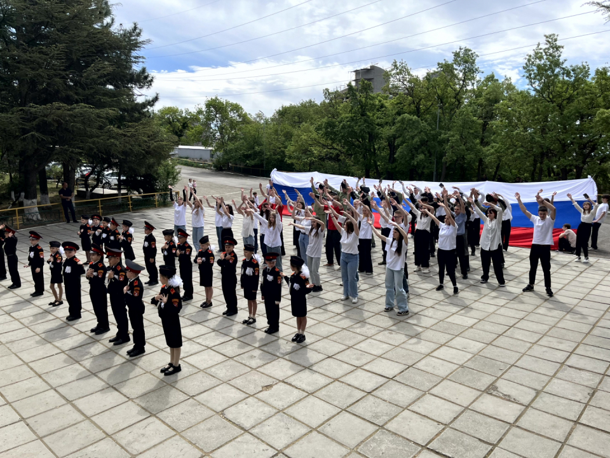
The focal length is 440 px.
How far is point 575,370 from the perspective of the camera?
6.60m

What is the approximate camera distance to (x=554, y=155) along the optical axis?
82.3ft

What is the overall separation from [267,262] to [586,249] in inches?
396

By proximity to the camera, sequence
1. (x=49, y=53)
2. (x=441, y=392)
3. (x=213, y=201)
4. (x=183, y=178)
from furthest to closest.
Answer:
(x=183, y=178) → (x=213, y=201) → (x=49, y=53) → (x=441, y=392)

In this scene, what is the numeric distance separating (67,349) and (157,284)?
3.57 m

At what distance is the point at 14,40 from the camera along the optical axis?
19766 mm

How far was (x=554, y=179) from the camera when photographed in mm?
26000

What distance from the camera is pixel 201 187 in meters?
35.5

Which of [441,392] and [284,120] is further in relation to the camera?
[284,120]

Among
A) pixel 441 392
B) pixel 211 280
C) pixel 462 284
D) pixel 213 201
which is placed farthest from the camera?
pixel 213 201

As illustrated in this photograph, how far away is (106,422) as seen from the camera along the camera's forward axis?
543cm

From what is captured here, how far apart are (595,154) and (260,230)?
2071 cm

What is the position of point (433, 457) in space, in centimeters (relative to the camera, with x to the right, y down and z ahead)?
(137, 244, 472)

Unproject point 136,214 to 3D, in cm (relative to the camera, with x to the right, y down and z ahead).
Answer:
(-860, -73, 2261)

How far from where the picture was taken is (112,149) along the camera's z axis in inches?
830

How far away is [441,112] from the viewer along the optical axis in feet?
97.0

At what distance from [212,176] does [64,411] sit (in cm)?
4233

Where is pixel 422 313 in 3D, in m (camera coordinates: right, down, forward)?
(2.37, 1.70, 8.95)

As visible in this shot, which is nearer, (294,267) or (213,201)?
(294,267)

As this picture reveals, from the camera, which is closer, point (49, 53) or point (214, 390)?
point (214, 390)

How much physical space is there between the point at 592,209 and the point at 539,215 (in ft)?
14.3

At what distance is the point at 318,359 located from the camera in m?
7.00

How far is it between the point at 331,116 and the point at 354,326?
120 feet
